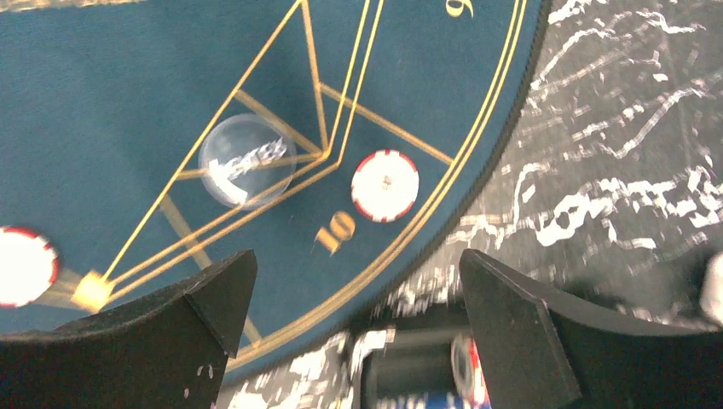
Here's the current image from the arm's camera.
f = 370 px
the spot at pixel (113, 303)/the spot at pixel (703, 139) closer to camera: The spot at pixel (113, 303)
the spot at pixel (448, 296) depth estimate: 256 millimeters
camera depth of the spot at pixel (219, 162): 205 millimeters
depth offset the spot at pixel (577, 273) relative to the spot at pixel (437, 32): 63 millimeters
